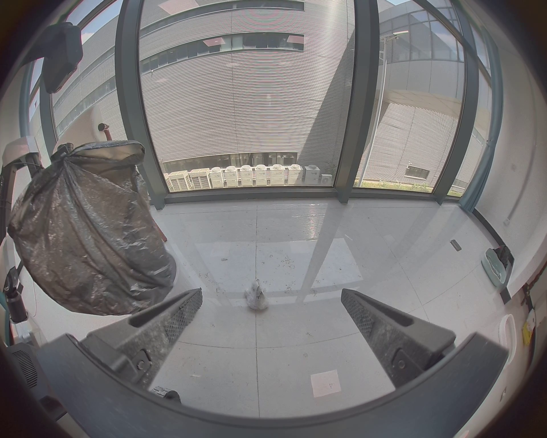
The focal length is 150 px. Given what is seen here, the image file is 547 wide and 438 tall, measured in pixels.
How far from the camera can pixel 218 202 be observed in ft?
3.452

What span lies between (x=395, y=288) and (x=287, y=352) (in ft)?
1.911

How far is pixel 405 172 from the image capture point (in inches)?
42.30

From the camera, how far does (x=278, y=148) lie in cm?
96.3

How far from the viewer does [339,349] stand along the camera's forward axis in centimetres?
40.0

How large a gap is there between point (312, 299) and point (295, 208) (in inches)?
23.77

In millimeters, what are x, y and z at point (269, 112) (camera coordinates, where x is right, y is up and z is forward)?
(-19, 674, 808)

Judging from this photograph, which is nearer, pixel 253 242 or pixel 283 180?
pixel 253 242

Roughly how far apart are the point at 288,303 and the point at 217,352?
33.1cm

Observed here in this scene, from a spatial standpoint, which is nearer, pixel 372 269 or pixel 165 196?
pixel 372 269

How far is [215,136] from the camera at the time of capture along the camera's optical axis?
2.871ft

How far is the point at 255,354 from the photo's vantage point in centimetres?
40.1

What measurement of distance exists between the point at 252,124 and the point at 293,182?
0.522 m

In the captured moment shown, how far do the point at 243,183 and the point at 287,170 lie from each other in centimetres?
34.9

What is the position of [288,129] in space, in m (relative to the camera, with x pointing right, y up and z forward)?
(0.105, 0.598, 0.880)

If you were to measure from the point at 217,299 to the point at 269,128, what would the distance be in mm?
1010

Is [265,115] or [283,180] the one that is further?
[283,180]

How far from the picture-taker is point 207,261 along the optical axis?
0.683m

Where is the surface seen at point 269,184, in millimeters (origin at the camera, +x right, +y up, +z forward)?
(-23, 275, 1126)

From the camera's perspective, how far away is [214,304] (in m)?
0.537

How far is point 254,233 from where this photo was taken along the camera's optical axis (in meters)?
0.835
